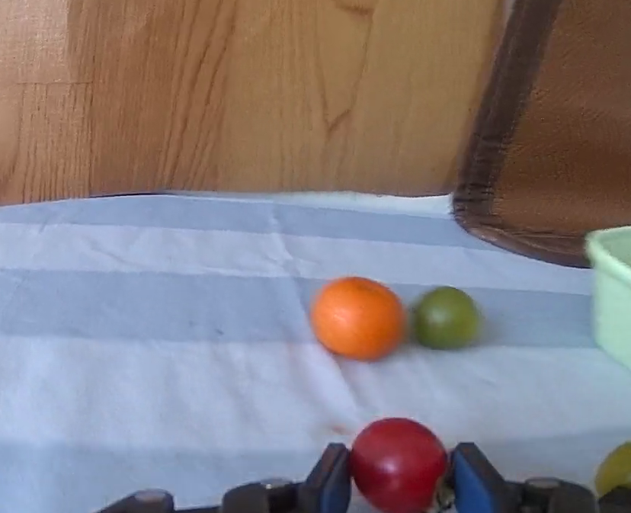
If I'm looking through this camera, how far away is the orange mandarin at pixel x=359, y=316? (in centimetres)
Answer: 22.7
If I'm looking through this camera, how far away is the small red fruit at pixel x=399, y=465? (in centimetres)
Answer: 13.3
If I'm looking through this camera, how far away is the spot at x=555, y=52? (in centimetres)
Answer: 38.1
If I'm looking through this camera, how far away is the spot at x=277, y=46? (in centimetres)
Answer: 36.2
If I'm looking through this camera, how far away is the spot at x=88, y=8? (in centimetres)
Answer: 31.9
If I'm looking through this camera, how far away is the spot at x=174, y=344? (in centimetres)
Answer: 23.0
